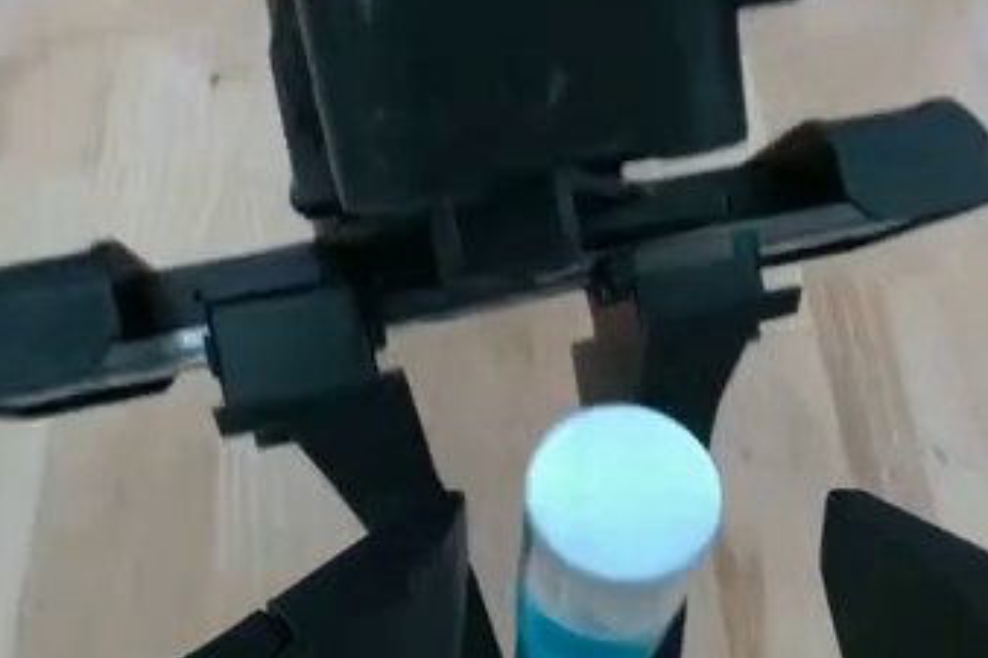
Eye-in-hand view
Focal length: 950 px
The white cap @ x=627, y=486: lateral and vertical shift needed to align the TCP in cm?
0.2 to the left / 0.5 up
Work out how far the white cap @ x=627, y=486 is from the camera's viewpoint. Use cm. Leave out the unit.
10.6
